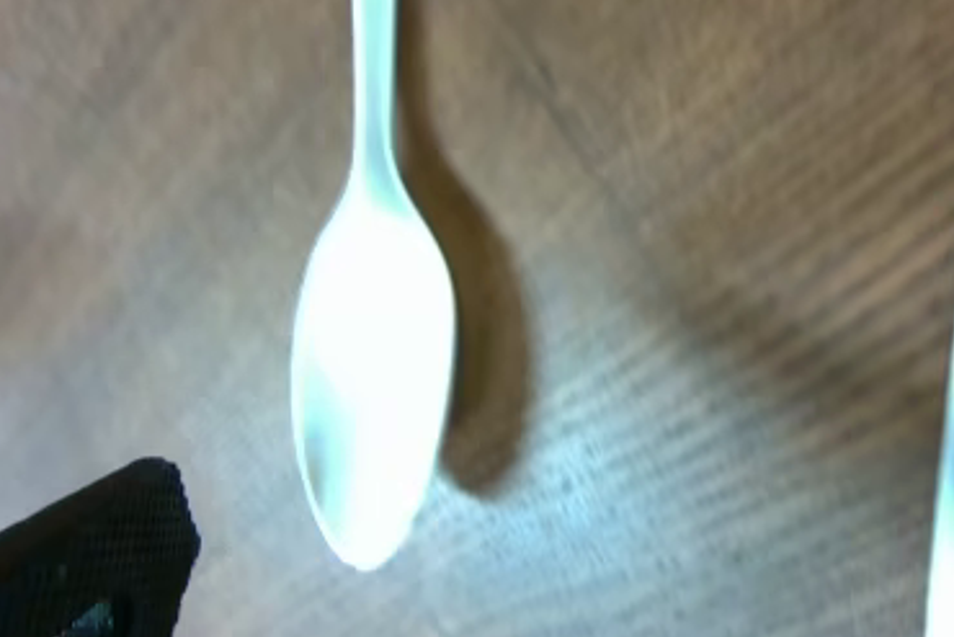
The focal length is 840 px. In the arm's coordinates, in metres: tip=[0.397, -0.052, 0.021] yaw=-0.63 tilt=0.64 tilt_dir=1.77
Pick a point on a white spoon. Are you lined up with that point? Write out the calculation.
White spoon: at (377, 295)
Going straight down, the gripper lands at: (705, 430)
Offset right in the picture ≈ -0.057 m
Offset up in the picture ≈ 0.017 m
Picture right, in the arm's axes = (cos(yaw), sin(yaw)) = (cos(-0.63), sin(-0.63)) = (0.808, -0.589)
Picture up, in the arm's axes = (-sin(yaw), cos(yaw)) = (0.589, 0.808)
Move = offset right · picture right + offset up · picture up = -0.057 · (0.808, -0.589) + 0.017 · (0.589, 0.808) = (-0.036, 0.047) m
Target = tip + move = (0.397, -0.052) + (-0.036, 0.047) = (0.361, -0.005) m
Length of the move = √((-0.036)² + 0.047²) = 0.059 m
Lined up (within 0.02 m)? 0.059 ≥ 0.02, so no
